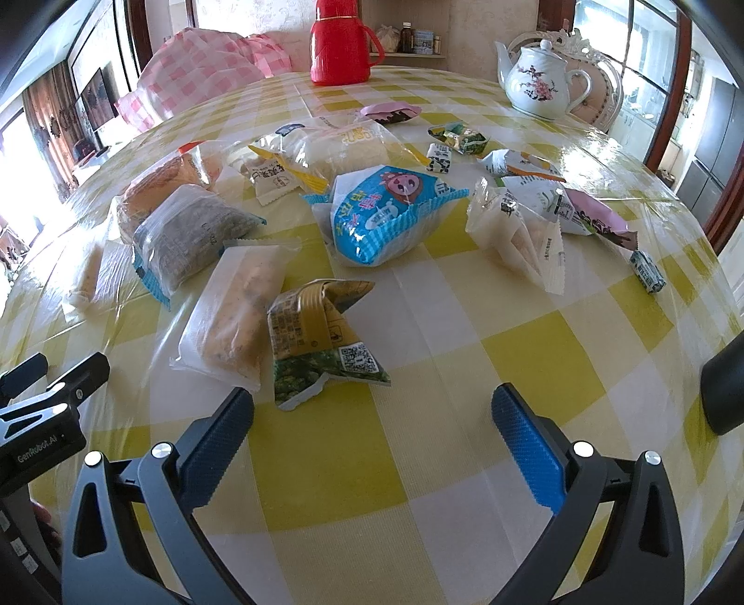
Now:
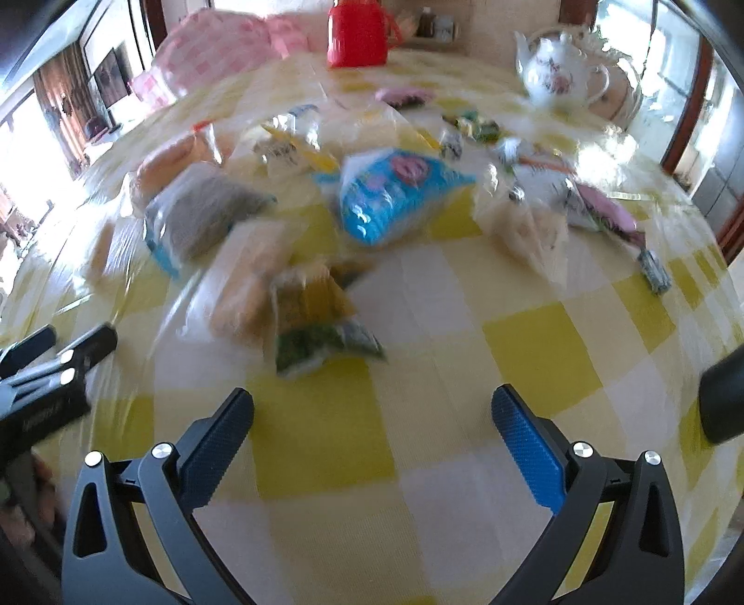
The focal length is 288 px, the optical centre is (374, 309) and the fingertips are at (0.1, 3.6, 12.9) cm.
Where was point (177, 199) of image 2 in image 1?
[166, 223]
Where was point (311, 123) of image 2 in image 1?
[298, 142]
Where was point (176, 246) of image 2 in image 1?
[166, 271]
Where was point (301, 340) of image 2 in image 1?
[299, 366]
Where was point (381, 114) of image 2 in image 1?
[369, 130]
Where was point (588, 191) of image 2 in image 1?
[578, 196]
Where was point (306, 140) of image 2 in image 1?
[294, 160]
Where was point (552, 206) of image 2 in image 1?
[544, 214]
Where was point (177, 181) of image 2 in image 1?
[165, 204]
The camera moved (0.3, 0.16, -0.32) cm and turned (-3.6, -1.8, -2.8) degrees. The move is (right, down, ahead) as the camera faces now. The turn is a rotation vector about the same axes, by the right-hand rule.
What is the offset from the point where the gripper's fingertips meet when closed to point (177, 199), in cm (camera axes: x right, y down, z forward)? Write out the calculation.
Match in image 1: (166, 223)
Lens distortion: too large to triangulate
Estimated depth ≈ 14.4 cm
Right of the camera ≈ -12.7 cm
Down from the camera ≈ -7.1 cm
Offset = (right, down, depth) − fingertips = (-12.7, -7.1, 14.4) − (0.1, 3.6, 12.9) = (-12.8, -10.7, 1.5) cm
Between the fingers? no
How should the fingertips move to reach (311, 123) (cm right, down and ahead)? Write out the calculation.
Match in image 1: (298, 142)
Lens distortion: too large to triangulate
Estimated depth ≈ 15.8 cm
Right of the camera ≈ -4.2 cm
Down from the camera ≈ -12.3 cm
Offset = (right, down, depth) − fingertips = (-4.2, -12.3, 15.8) − (0.1, 3.6, 12.9) = (-4.3, -15.9, 2.9) cm
Between the fingers? no
